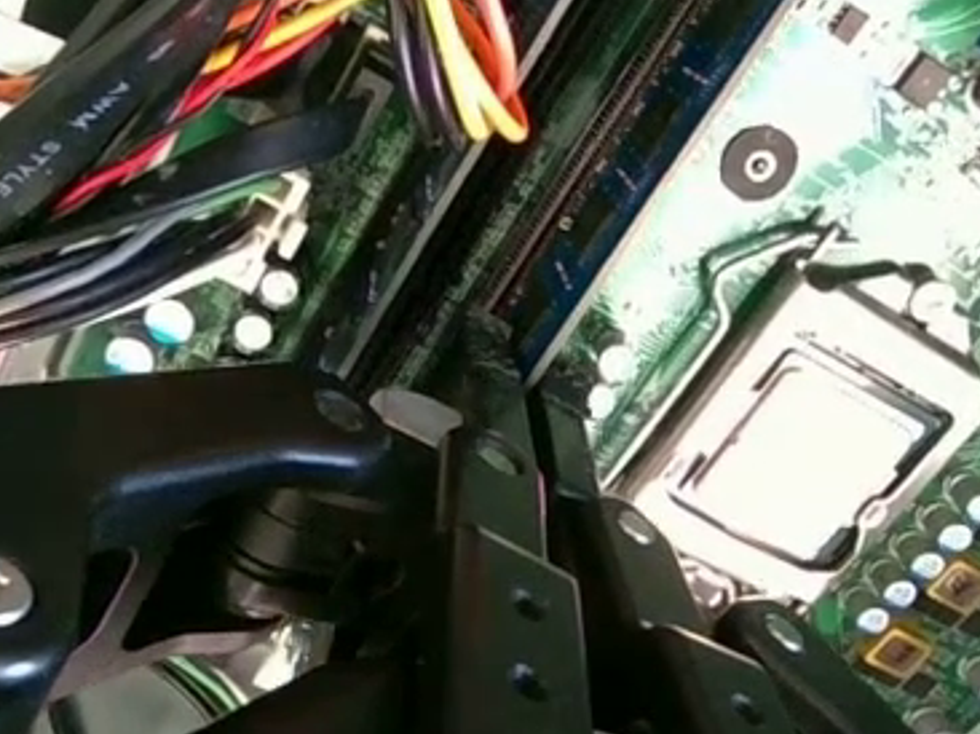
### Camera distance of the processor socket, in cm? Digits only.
18.2

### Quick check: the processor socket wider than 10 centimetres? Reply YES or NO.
NO

